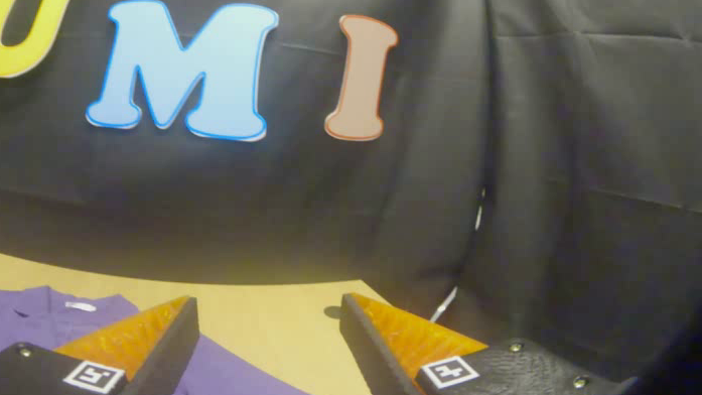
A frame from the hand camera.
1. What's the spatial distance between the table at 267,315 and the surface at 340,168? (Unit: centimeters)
37.7 centimeters
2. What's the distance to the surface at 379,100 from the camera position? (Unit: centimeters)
69.6 centimeters
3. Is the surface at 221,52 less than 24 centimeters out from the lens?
no
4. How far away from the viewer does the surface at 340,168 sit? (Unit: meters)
0.702 meters
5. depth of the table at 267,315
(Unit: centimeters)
56.2 centimeters
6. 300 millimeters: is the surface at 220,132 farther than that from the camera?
yes
